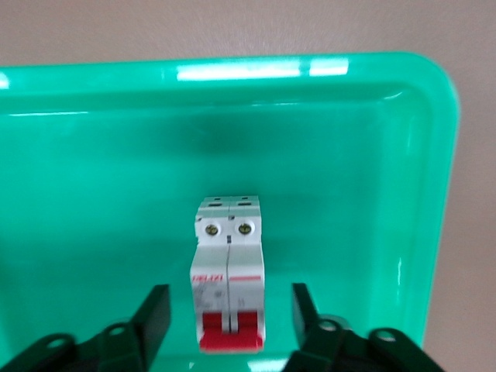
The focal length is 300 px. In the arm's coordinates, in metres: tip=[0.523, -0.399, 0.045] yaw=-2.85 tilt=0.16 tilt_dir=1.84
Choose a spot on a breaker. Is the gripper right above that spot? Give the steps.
Breaker: at (226, 274)
Going straight down, the gripper lands at: (229, 296)
Error right in the image ≈ 0.000 m
Error up in the image ≈ 0.021 m
Image right, in the arm's axes = (cos(yaw), sin(yaw)) = (cos(-2.85), sin(-2.85)) = (-0.958, -0.287)
Image up, in the arm's axes = (-sin(yaw), cos(yaw)) = (0.287, -0.958)
Move = error right * image right + error up * image up = 0.000 * (-0.958, -0.287) + 0.021 * (0.287, -0.958) = (0.006, -0.020) m
Goal = tip + move = (0.523, -0.399) + (0.006, -0.020) = (0.529, -0.419) m
Length of the move = sqrt(0.006^2 + (-0.020)^2) = 0.021 m
Lined up (within 0.02 m)? 0.021 >= 0.02, so no
